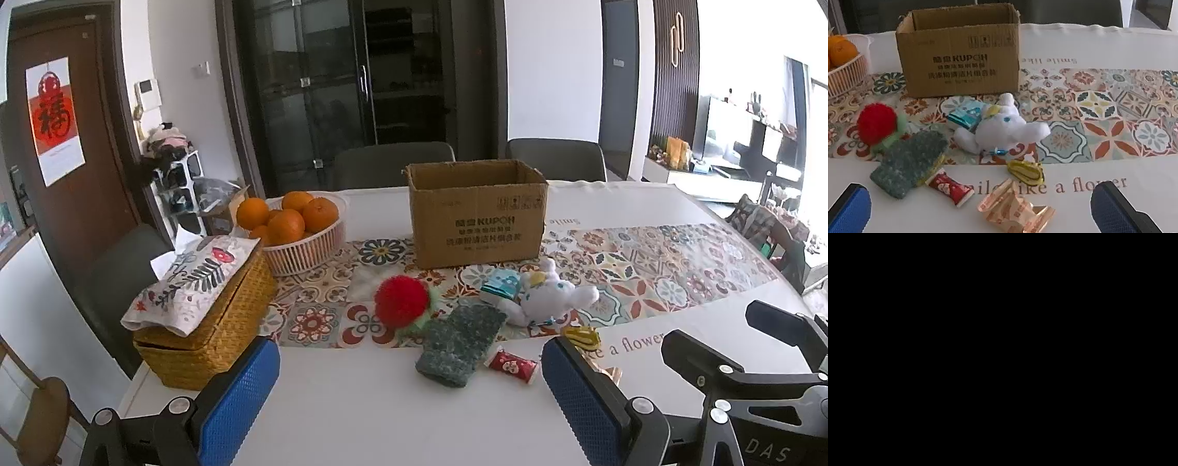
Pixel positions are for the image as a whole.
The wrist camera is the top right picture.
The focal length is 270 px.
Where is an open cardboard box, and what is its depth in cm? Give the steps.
Pixel: (960, 50)
Edge pixels: (898, 54), (1019, 46)
Span in pixels = sqrt((1019 - 898)**2 + (54 - 46)**2) = 121 px
Actual span ~ 23.2 cm
Depth = focal length * actual span / span in pixels = 270 * 23.2 / 121 = 51.8 cm
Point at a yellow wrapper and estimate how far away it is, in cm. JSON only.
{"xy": [1025, 170], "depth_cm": 39.3}
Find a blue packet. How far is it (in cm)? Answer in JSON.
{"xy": [965, 115], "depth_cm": 47.6}
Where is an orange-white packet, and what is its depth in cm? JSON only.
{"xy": [1018, 215], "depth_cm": 31.2}
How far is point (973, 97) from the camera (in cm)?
56.4
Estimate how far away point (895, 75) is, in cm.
66.7
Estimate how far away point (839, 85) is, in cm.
59.3
